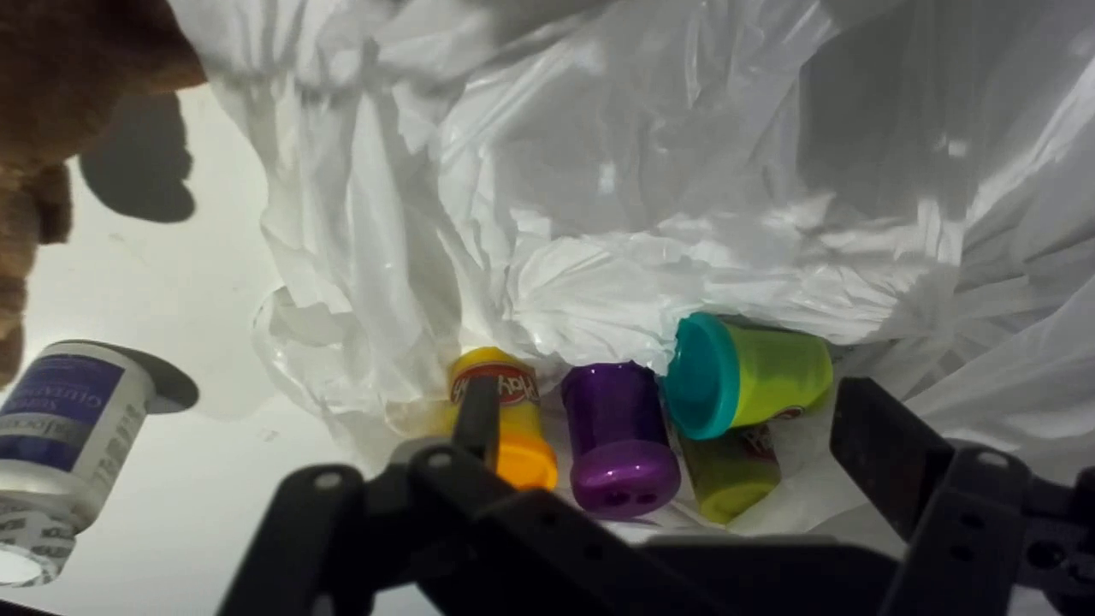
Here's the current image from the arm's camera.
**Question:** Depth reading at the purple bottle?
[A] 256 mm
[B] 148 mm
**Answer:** A

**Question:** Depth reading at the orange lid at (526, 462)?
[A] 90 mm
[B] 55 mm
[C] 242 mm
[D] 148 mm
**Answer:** C

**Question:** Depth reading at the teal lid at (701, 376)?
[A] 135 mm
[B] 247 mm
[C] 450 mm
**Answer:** B

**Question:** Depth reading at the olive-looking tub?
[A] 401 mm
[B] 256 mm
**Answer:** B

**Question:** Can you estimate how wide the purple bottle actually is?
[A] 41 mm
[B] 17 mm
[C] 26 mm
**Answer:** A

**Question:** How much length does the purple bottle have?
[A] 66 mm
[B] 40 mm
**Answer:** A

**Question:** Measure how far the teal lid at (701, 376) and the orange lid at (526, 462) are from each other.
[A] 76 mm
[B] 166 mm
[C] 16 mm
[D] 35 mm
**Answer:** A

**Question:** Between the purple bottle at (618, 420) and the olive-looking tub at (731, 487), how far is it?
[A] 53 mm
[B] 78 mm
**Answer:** A

